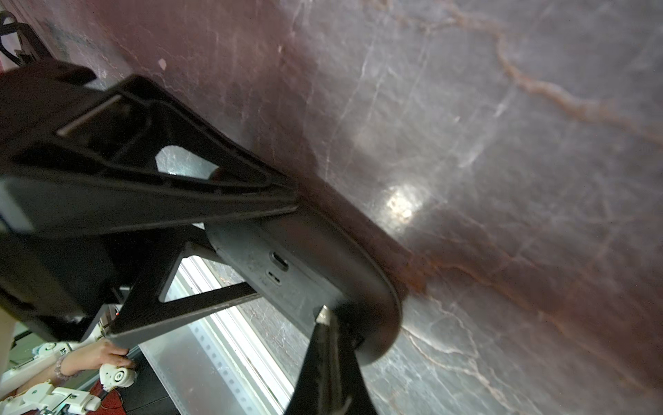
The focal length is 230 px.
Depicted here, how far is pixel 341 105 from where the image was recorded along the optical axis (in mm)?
90

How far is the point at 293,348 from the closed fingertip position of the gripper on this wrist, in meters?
0.091

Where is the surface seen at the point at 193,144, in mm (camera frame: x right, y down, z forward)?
(-60, -24, 104)

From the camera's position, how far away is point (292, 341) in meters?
0.166

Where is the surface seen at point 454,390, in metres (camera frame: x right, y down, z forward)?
(0.057, 0.078, 0.103)

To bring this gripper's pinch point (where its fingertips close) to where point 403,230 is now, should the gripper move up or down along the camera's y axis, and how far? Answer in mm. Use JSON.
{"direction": "up", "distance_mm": 40}

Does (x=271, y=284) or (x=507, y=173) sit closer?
(x=507, y=173)

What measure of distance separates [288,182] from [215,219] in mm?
35

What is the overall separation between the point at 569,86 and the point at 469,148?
24 millimetres

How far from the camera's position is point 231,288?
126 mm

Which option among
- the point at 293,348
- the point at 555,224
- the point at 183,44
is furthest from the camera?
the point at 293,348

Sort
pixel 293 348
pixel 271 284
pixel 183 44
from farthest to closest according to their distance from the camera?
1. pixel 293 348
2. pixel 183 44
3. pixel 271 284

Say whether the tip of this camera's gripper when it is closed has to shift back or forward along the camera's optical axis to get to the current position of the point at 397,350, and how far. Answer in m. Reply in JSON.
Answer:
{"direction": "forward", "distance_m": 0.019}

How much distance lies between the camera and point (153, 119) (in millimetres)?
93

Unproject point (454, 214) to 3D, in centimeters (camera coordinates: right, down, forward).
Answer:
(4.4, 0.4, 8.0)

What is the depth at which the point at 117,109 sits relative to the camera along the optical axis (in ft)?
0.271

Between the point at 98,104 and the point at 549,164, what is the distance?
14.0 centimetres

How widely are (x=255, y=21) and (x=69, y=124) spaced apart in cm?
7.5

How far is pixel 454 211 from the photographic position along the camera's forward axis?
8.0cm

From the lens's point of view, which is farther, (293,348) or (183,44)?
(293,348)

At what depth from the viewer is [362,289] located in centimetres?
8.9

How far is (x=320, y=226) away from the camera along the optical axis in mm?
99

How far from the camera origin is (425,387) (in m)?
0.112

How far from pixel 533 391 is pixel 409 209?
0.075 metres

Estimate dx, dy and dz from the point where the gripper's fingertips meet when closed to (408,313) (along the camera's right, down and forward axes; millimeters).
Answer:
(35, -4, 9)

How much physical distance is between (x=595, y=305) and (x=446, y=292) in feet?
0.129
